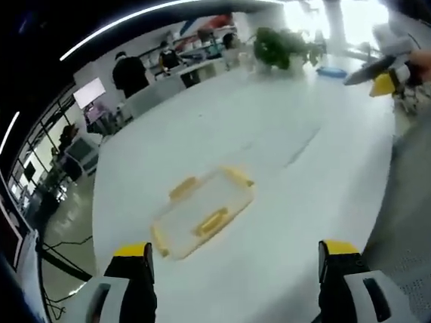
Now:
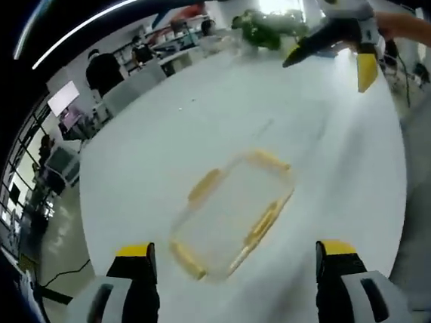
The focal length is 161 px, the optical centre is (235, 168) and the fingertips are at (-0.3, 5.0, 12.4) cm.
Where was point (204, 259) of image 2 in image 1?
[170, 242]
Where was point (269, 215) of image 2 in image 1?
[218, 217]
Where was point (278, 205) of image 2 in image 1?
[231, 211]
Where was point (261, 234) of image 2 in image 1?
[213, 230]
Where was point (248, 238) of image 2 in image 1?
[197, 230]
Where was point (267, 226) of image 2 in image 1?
[219, 225]
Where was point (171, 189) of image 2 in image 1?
[163, 188]
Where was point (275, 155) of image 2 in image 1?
[246, 172]
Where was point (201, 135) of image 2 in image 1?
[197, 147]
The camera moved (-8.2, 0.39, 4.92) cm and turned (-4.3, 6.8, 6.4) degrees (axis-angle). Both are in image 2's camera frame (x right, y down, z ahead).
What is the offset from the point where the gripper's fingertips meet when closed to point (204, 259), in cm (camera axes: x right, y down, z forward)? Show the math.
In image 1: (170, 242)
Lens distortion: too large to triangulate
Estimated depth ≈ 17.8 cm
Right of the camera ≈ -4.0 cm
Down from the camera ≈ 11.5 cm
From the fingertips = (right, down, depth) - fingertips = (-4.0, 11.5, 17.8) - (-0.3, 5.0, 12.4) = (-3.7, 6.5, 5.4) cm
Would the fingertips close on that exact spot? no
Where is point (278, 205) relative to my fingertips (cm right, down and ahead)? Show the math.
In image 1: (231, 211)
Lens distortion: small
Corrected for the turn = (231, 211) rotated by (4.3, -6.8, -6.4) degrees = (216, 200)
Parallax in x = 216 - 278 = -62 px
Pixels from centre = 216 - 235 = -19 px
Depth = (focal length · move right - pixels from centre · move ahead) / parallax = (161 · (-8.2) - (-19) · 4.92) / (-62) = (-1320.2 - (-93.48)) / (-62) = -1226.72 / (-62) = 19.8 cm
Right of the camera ≈ 5.5 cm
Down from the camera ≈ 4.8 cm
From the fingertips = (right, down, depth) - fingertips = (5.5, 4.8, 19.8) - (-0.3, 5.0, 12.4) = (5.8, -0.2, 7.4) cm
Would the fingertips close on that exact spot? no
